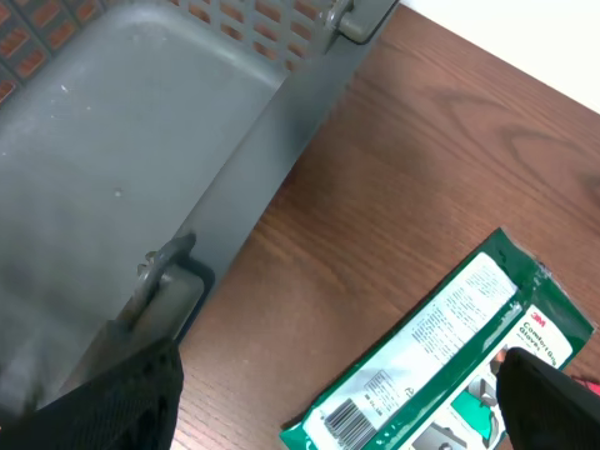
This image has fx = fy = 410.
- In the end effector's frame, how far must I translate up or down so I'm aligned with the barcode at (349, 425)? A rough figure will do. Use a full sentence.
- The TCP, moving up or down in the gripper's own frame to center on the barcode at (349, 425), needs to go 23 centimeters down.
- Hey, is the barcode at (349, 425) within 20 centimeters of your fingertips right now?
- No.
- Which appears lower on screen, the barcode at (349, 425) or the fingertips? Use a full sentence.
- The barcode at (349, 425) is lower in the photo.
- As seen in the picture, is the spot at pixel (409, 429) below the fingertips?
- Yes.
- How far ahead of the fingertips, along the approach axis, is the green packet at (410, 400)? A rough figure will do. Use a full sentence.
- Along where the gripper points, the separation between its tips and the green packet at (410, 400) is 18 centimeters.
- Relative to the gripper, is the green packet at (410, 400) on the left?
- No.
